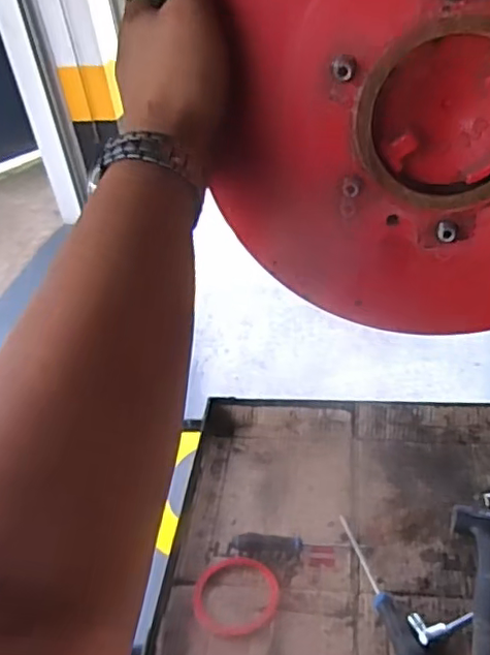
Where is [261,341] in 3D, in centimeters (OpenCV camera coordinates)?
(7.2, 6.3, 257.3)

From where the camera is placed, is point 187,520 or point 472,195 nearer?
point 472,195

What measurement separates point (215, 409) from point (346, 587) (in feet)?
1.23

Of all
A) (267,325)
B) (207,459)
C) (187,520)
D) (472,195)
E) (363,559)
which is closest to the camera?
(472,195)

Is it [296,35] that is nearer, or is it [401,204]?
[296,35]

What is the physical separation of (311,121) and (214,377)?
209.1cm

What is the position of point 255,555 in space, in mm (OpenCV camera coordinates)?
(15, 321, 832)

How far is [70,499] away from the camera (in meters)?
0.25

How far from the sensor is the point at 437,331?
0.45 m

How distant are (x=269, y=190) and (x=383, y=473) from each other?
631mm

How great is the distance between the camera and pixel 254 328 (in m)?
2.64

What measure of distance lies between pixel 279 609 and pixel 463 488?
0.34 metres

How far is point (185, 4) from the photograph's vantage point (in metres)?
0.33

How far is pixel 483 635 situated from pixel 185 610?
1.237ft

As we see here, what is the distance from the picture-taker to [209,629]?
75.1 cm

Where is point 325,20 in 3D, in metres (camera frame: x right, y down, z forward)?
(0.044, -0.166, 0.338)

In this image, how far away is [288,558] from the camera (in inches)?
32.37

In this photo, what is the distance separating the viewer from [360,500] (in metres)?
0.87

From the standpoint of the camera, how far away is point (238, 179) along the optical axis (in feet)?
1.33

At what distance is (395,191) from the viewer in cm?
38.6

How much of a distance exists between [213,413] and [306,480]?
0.20 meters

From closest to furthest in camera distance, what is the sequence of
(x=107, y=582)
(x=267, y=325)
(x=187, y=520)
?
(x=107, y=582) < (x=187, y=520) < (x=267, y=325)
